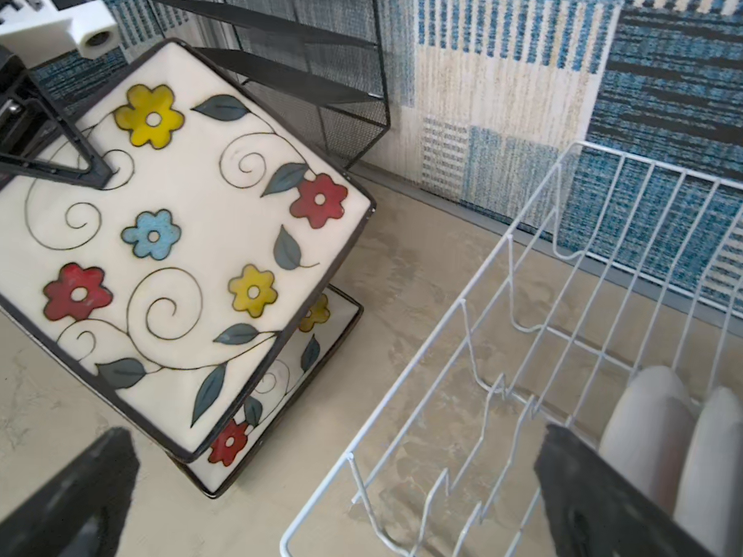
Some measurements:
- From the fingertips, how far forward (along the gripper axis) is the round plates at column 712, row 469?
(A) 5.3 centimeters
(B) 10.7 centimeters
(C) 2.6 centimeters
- (A) 5.3 centimeters
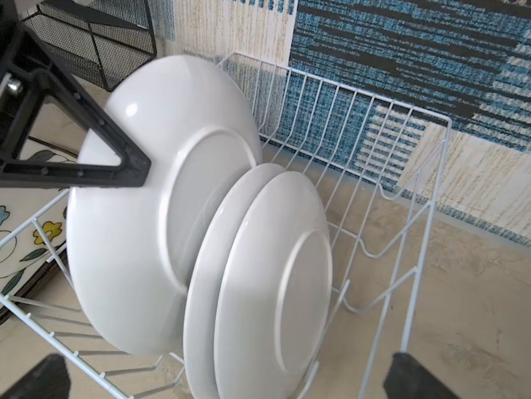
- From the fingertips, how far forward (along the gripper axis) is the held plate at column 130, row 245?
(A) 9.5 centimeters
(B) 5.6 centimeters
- (A) 9.5 centimeters
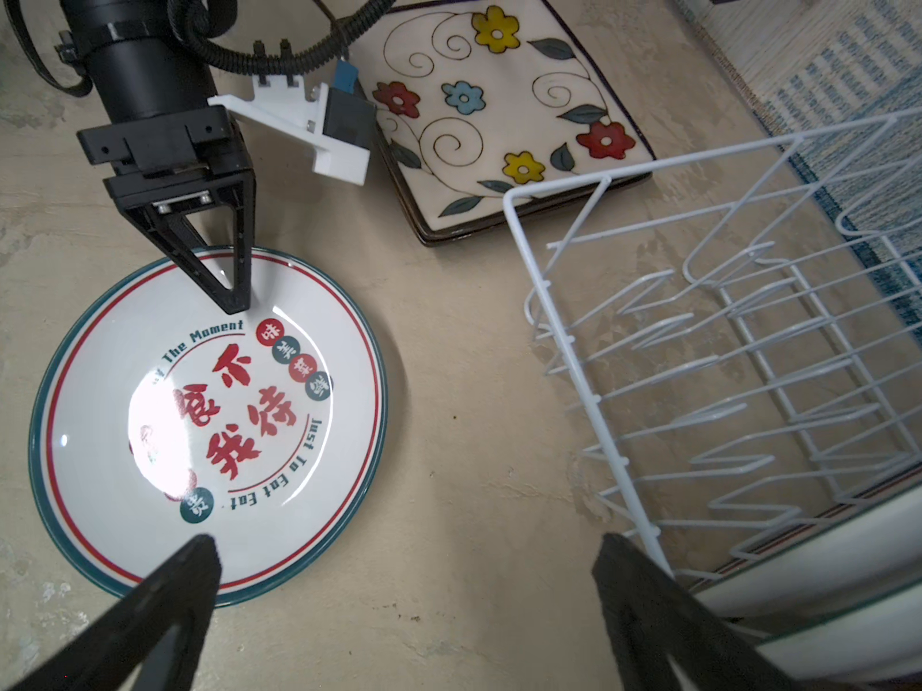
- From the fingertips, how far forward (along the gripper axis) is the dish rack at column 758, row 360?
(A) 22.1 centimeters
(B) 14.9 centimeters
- (A) 22.1 centimeters
